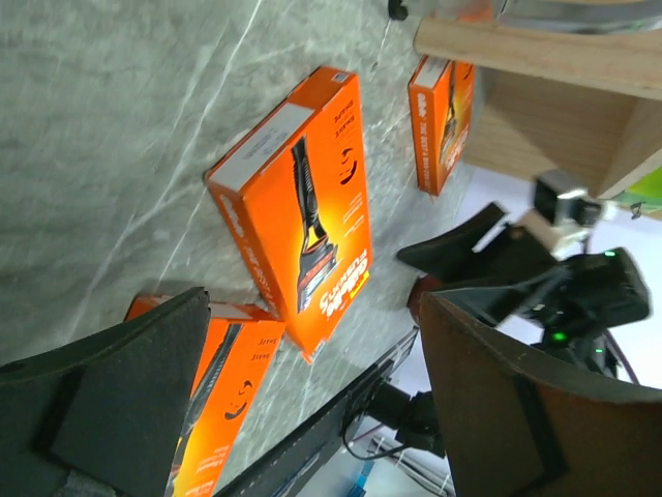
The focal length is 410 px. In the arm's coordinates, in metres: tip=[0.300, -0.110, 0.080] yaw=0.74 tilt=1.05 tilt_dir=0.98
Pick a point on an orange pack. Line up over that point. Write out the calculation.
Orange pack: at (288, 188)
Where the gripper would land: (176, 238)
Error right in the picture ≈ 0.051 m
Error up in the picture ≈ 0.007 m
Picture right, in the arm's axes = (cos(yaw), sin(yaw)) = (cos(0.74), sin(0.74)) = (0.738, 0.674)
Picture up, in the arm's axes = (-sin(yaw), cos(yaw)) = (-0.674, 0.738)
Move = error right · picture right + error up · picture up = 0.051 · (0.738, 0.674) + 0.007 · (-0.674, 0.738) = (0.033, 0.040) m
Goal = tip + move = (0.300, -0.110) + (0.033, 0.040) = (0.333, -0.070) m
Length of the move = √(0.033² + 0.040²) = 0.052 m
Lined up before moving (within 0.02 m)? 0.052 ≥ 0.02, so no
